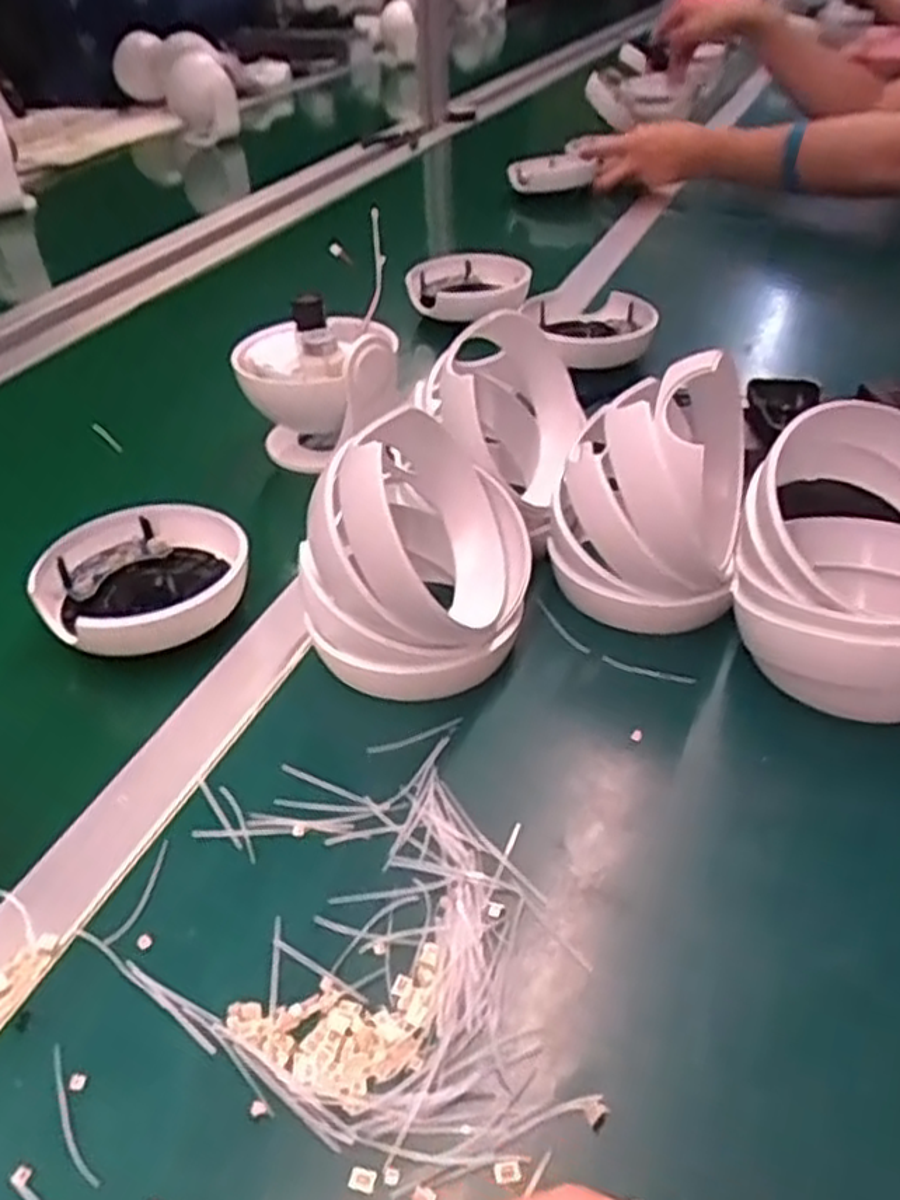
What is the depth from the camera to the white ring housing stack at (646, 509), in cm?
51.1
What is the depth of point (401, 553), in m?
0.428
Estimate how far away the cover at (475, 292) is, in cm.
87.7
